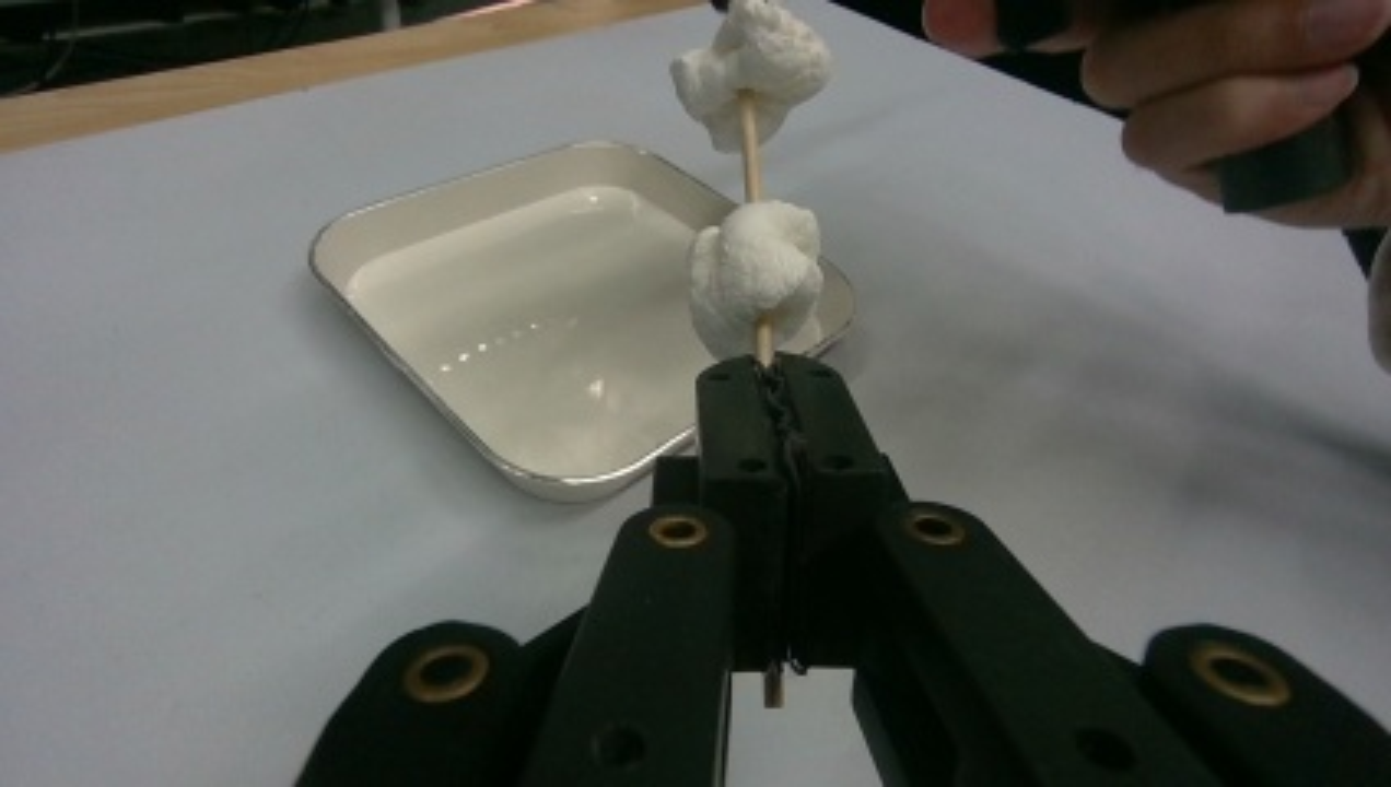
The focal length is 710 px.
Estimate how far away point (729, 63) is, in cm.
16.3
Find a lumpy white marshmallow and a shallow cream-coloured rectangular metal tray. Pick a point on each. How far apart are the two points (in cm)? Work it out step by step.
Lumpy white marshmallow: at (752, 280), depth ≈ 11.9 cm
Shallow cream-coloured rectangular metal tray: at (411, 211), depth ≈ 26.8 cm
Offset across the image ≈ 12.7 cm
Depth offset = 26.8 - 11.9 = 14.9 cm
Distance = √(offset across the image² + depth offset²) = √(12.7² + 14.9²) = 19.6 cm
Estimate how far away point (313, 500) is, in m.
0.19
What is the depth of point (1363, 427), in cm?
27.5
